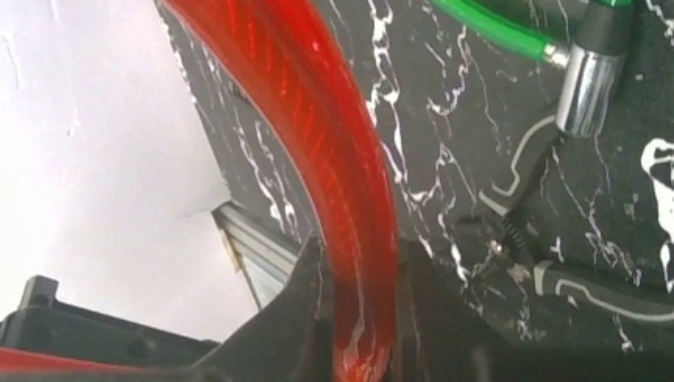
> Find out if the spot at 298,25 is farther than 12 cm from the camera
nope
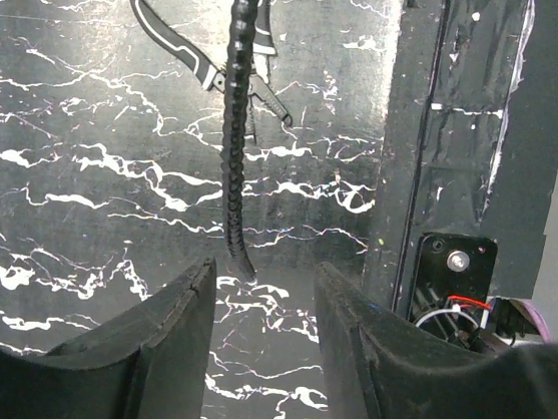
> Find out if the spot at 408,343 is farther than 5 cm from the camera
yep
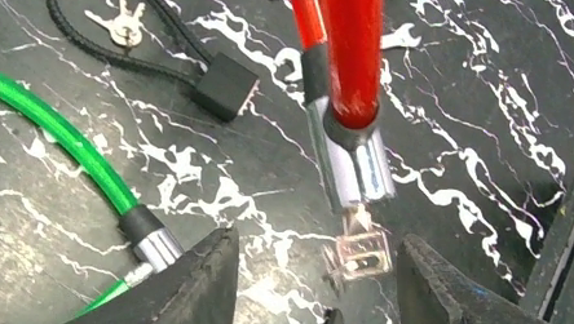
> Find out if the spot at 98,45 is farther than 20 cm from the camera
yep
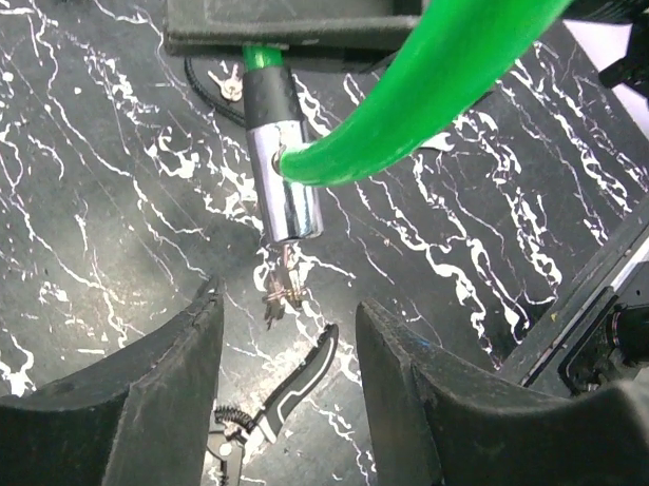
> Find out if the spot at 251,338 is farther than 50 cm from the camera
nope
